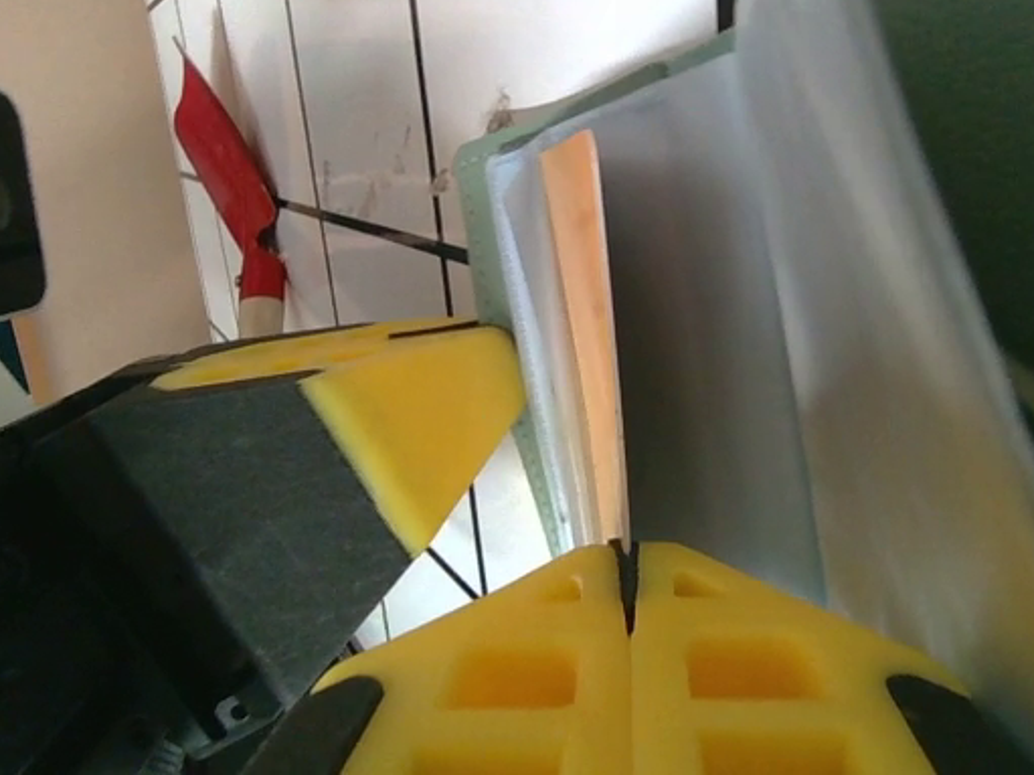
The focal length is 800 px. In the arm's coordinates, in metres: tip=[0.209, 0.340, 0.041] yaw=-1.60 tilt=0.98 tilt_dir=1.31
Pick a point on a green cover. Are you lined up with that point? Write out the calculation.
Green cover: at (1020, 67)
Where the gripper would land if lowered vertically: (790, 521)
Offset right in the picture ≈ 0.024 m
Offset up in the picture ≈ 0.059 m
Picture right, in the arm's axes = (cos(yaw), sin(yaw)) = (cos(-1.60), sin(-1.60)) = (-0.029, -1.000)
Picture up, in the arm's axes = (-sin(yaw), cos(yaw)) = (1.000, -0.029)
Move = offset right × picture right + offset up × picture up = 0.024 × (-0.029, -1.000) + 0.059 × (1.000, -0.029) = (0.058, -0.026) m
New position = tip + move = (0.209, 0.340) + (0.058, -0.026) = (0.267, 0.314) m
Length of the move = √(0.058² + (-0.026)²) = 0.064 m
Lined up (within 0.02 m)? 0.064 ≥ 0.02, so no
